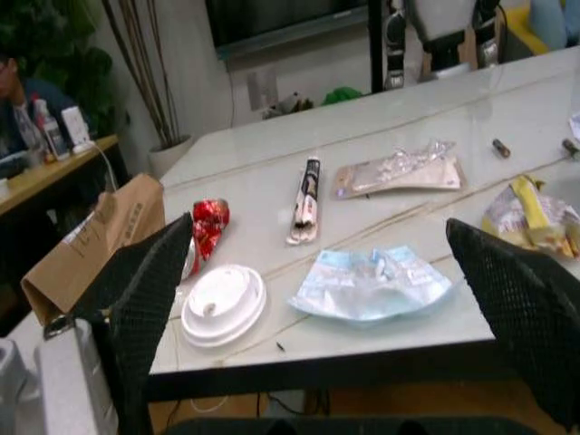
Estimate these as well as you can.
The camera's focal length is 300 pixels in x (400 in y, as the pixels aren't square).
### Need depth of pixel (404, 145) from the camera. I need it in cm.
Looks like 56.3 cm.

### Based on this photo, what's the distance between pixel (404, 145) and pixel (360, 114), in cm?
roughly 25.2 cm

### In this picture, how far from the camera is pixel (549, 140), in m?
0.455 m or so.

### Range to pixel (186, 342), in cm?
It's 30.0 cm away.

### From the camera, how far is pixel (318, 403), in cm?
Somewhere near 107.9 cm.

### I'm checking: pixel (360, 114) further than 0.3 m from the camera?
yes

